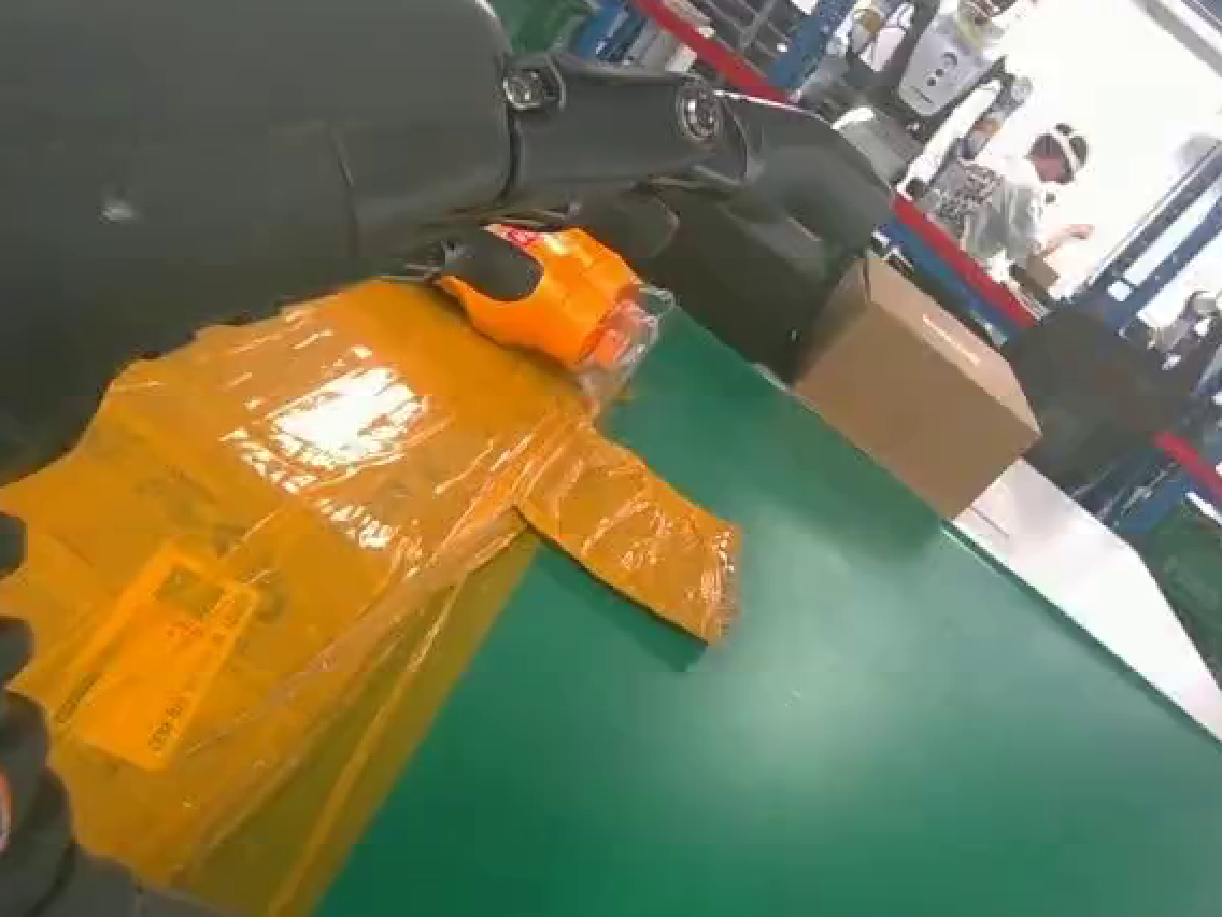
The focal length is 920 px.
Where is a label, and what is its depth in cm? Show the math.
Location: (160, 646)
Endpoints: (100, 626), (207, 685)
Size in the image = √((207 − 100)² + (685 − 626)²) = 122 px
Physical size ≈ 3.6 cm
Depth = focal length × physical size ÷ size in the image = 920 × 3.6 ÷ 122 = 27.1 cm
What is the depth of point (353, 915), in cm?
26.5
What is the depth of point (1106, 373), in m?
1.931
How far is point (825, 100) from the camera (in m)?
3.450
